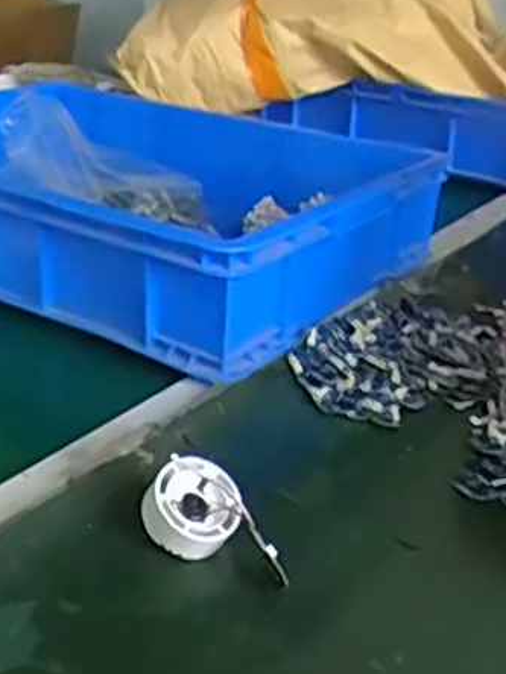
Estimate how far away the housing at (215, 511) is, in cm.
51.1
